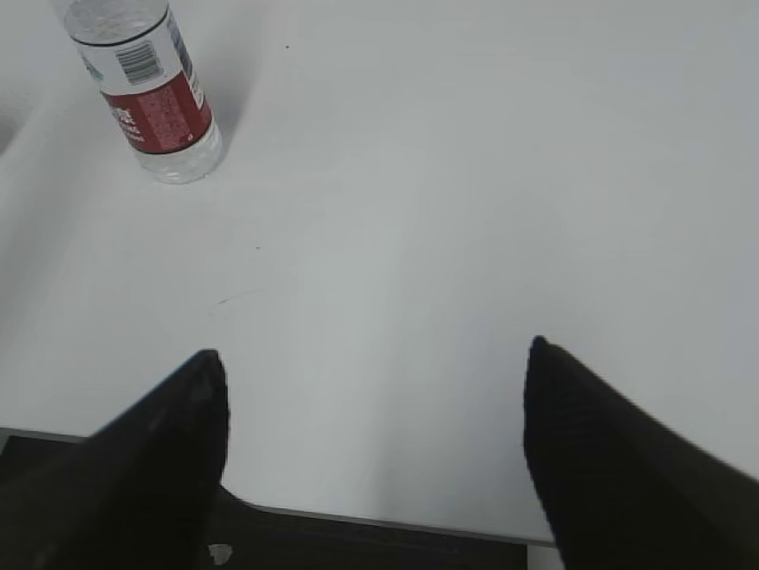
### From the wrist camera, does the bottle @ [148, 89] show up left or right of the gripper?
Left

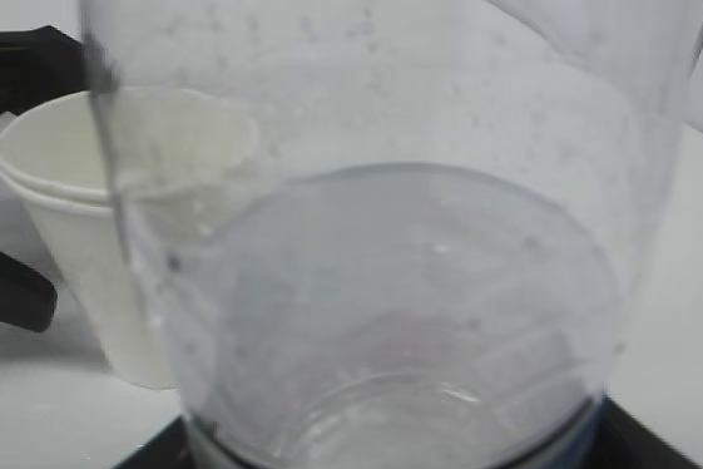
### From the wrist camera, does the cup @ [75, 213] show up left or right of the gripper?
Left

